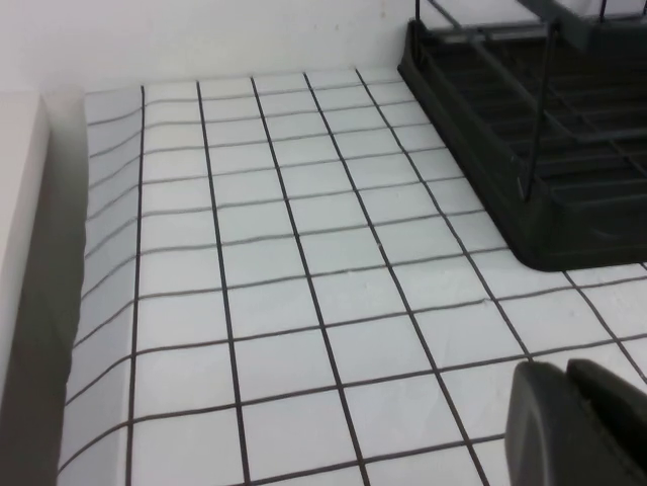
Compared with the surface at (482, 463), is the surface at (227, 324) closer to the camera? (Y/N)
N.
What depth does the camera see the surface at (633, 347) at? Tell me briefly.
The surface at (633, 347) sits about 338 millimeters away.
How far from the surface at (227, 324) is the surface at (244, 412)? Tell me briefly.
I get 59 millimeters.
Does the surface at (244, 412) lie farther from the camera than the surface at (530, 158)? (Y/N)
N.
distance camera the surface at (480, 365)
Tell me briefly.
Roughly 324 millimeters.
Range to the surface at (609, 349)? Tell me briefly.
Close to 335 millimeters.
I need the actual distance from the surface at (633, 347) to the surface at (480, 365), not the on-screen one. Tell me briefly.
Estimated: 88 millimeters.
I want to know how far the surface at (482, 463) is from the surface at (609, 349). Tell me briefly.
~107 millimeters
